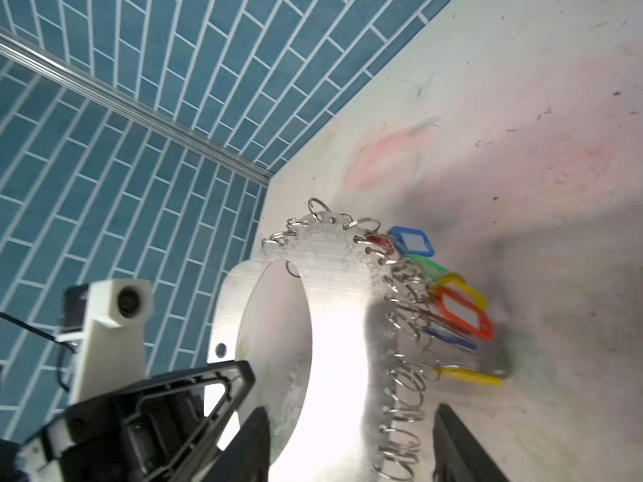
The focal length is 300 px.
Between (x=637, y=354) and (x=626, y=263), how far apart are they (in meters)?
0.05

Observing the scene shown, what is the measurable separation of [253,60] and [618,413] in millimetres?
657

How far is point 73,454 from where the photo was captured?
0.490ft

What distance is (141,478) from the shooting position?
0.15 m

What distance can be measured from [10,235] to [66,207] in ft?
0.30

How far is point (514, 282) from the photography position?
0.664ft

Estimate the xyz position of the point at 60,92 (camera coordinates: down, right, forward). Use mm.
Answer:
(-292, -545, 693)

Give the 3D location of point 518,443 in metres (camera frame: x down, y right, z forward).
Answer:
(0.114, 0.119, 0.168)

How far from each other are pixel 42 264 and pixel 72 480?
2.018 ft

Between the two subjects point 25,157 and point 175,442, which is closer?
point 175,442

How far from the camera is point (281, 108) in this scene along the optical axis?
671 mm

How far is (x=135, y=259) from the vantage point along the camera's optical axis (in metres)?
0.69

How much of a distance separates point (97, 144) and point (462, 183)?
2.518ft

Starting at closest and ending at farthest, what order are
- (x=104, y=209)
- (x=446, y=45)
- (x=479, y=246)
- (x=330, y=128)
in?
(x=479, y=246), (x=446, y=45), (x=330, y=128), (x=104, y=209)

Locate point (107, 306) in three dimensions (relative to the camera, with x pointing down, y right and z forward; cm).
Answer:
(3.7, -12.6, 19.0)

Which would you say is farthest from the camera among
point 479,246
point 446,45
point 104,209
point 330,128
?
point 104,209

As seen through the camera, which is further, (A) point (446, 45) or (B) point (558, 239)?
(A) point (446, 45)

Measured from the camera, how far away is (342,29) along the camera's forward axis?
19.45 inches

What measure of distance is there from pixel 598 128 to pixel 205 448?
304mm

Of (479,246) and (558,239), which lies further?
(479,246)

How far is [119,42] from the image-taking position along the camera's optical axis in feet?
2.03

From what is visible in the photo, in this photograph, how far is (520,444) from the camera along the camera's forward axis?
0.17 metres

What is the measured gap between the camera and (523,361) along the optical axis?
7.12 inches
